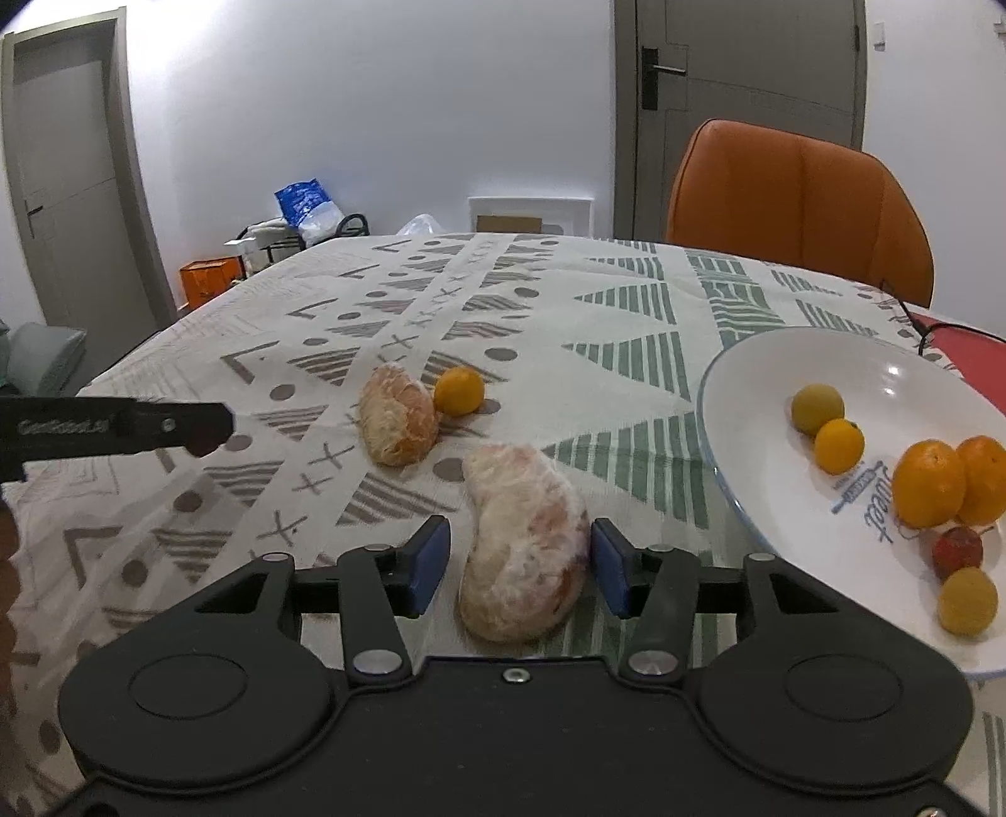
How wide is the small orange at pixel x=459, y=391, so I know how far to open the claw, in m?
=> 0.026 metres.
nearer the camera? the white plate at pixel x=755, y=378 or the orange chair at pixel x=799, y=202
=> The white plate.
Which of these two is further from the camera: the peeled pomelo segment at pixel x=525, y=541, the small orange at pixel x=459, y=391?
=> The small orange.
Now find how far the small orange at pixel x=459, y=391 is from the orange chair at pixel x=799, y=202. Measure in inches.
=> 27.0 inches.
